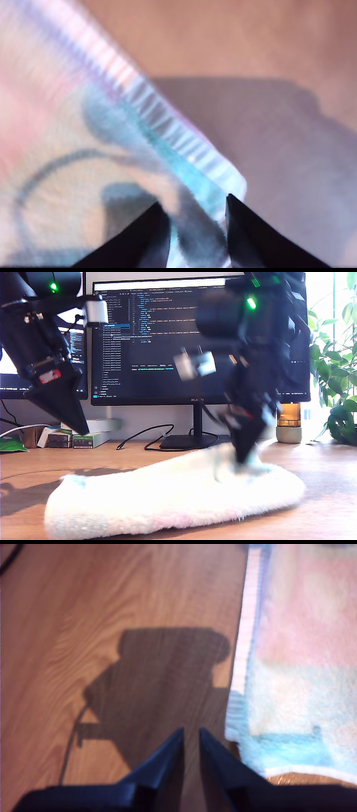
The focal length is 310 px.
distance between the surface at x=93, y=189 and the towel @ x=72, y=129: 0.030 m.
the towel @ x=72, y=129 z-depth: 0.148 m.
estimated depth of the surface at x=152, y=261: 0.095 m.
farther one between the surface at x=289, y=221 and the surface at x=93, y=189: The surface at x=289, y=221.
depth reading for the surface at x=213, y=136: 0.161 m.
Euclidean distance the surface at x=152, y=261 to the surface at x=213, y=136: 0.080 m.
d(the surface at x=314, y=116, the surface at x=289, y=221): 0.061 m.
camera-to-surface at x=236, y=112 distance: 0.161 m.
